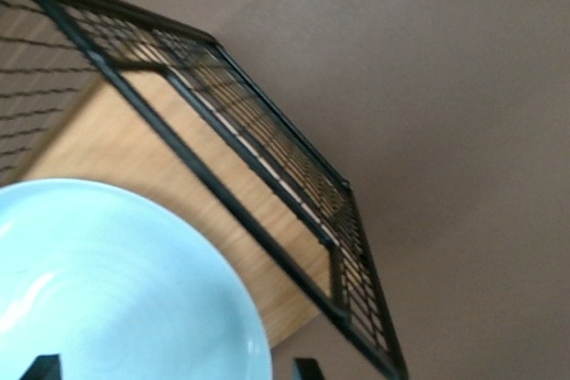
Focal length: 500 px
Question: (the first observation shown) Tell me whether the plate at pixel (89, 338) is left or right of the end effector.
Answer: Left.

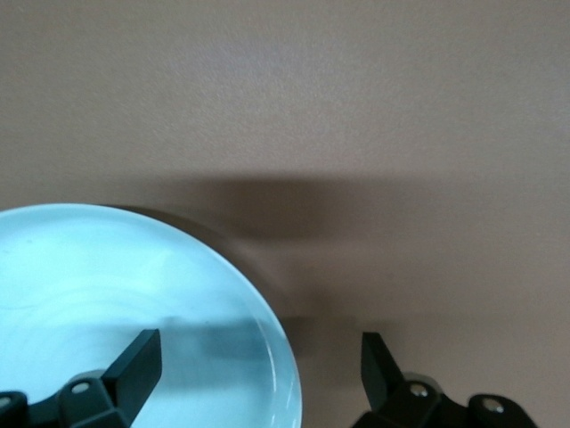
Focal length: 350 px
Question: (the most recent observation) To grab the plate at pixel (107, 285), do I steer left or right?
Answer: Left.

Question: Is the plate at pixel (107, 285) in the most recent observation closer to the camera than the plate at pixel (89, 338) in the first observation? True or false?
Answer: True.

